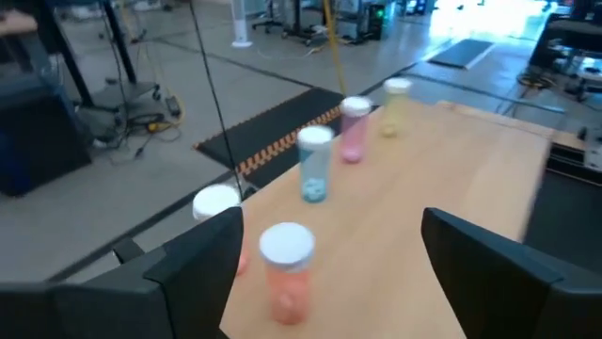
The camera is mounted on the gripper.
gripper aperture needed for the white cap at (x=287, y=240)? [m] Close to 0.026 m.
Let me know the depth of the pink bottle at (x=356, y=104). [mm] Around 280 mm.
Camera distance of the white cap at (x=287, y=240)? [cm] The camera is 15.0 cm from the white cap at (x=287, y=240).
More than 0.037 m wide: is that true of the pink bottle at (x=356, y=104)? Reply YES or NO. NO.
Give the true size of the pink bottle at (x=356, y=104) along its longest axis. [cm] Best guess, 6.4 cm.
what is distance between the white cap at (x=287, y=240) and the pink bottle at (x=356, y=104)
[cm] The distance is about 17.1 cm.
